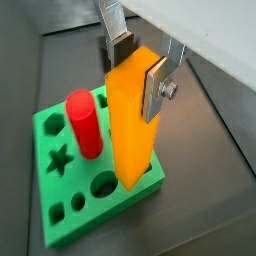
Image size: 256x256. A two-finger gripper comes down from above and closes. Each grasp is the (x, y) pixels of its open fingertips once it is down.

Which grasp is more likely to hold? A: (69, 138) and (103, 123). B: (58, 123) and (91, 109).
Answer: A

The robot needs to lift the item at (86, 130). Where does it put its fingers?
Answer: [[64, 128], [102, 110]]

